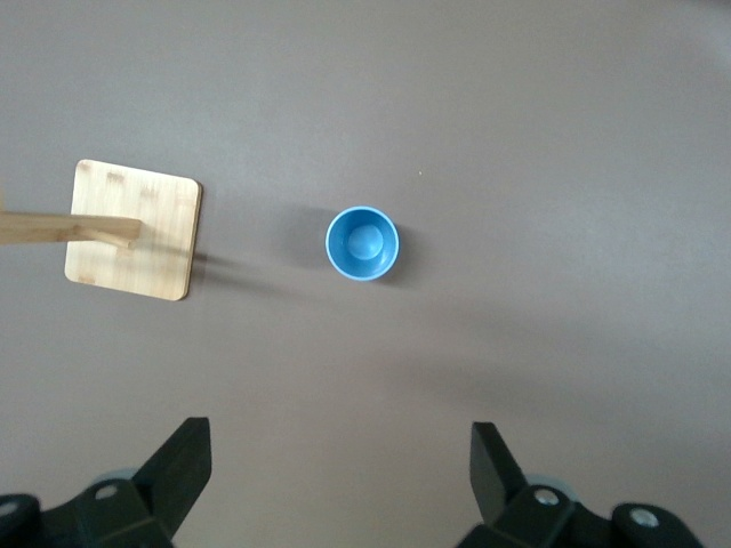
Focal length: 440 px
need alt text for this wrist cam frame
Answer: A blue cup and a wooden stand on a plain grey surface, seen from above with black gripper fingers at the bottom.
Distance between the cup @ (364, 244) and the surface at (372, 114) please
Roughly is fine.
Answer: around 166 mm
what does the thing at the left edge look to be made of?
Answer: It looks like light-coloured wood.
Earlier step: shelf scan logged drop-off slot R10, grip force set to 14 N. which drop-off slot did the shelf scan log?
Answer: Slot R10
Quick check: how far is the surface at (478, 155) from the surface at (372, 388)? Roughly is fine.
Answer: around 337 mm
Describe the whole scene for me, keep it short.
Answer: The camera looks down on a mostly empty greyish surface. A round blue cup sits near the middle, and a wooden piece with a rounded square base and a post is on the left. Two black gripper fingers come in from the bottom corners.
